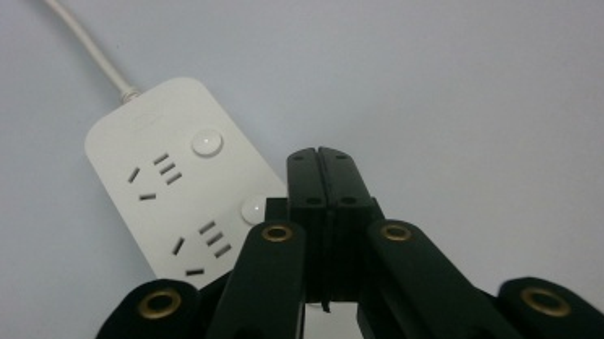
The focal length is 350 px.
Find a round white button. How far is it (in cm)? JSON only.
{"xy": [207, 143], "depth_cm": 17.0}
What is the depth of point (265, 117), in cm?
21.3
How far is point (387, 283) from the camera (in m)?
0.062
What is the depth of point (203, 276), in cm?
14.8
